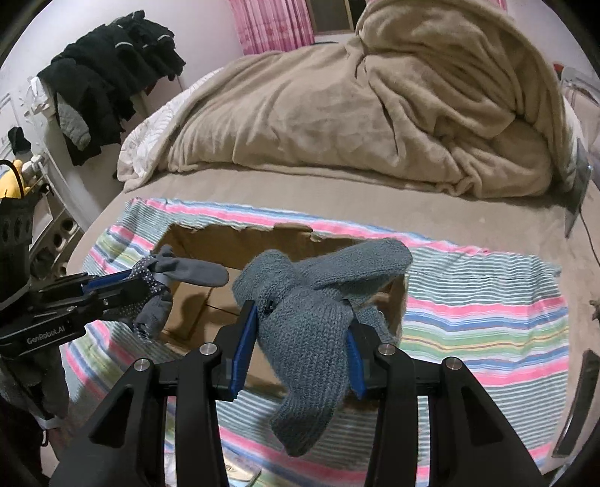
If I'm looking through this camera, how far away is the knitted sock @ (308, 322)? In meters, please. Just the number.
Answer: 0.095
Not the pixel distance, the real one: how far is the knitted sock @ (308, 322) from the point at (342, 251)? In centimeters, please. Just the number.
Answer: 5.3
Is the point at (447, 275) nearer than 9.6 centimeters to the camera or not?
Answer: no
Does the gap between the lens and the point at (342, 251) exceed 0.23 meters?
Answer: no
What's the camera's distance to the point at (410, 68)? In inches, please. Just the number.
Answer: 10.1
